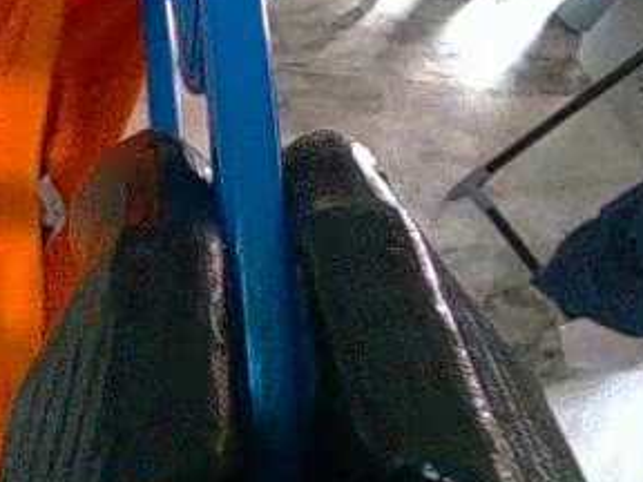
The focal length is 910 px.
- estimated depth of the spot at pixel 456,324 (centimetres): 7
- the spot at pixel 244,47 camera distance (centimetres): 8
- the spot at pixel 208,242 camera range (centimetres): 7
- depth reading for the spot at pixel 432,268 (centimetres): 7
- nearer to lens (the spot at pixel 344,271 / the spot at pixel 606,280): spot at pixel 344,271
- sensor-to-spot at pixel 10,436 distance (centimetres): 6
